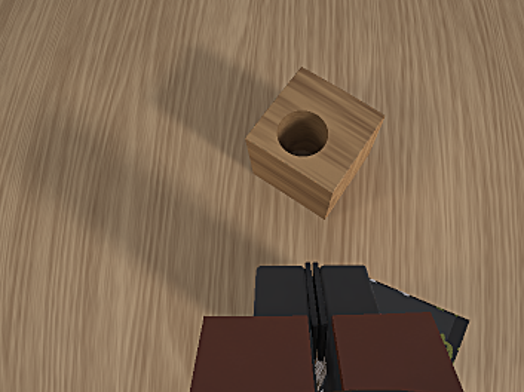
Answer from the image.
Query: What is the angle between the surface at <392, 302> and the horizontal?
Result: About 0°
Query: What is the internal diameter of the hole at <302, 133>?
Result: About 32 millimetres
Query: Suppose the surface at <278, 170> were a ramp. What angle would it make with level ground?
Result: About 90°
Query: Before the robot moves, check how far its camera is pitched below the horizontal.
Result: About 73°
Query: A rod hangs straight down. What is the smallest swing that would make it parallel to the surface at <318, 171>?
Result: About 89°
